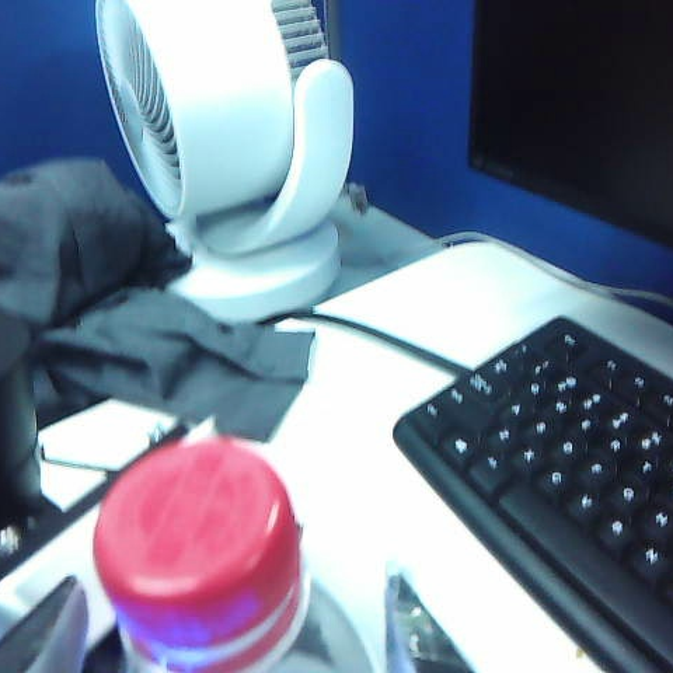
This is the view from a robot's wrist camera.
> tool tip to the cap at (199, 546), in tool frame
No need to be exact.
Left: 3 millimetres / up: 14 millimetres / back: 5 millimetres.
> Left or right: where is the white desk fan at (229, 156) relative to the jaws?
Left.
> Along the gripper's pointing direction, how far is the fingertip plane from the white desk fan at (229, 156)? No need to be exact.
428 millimetres.
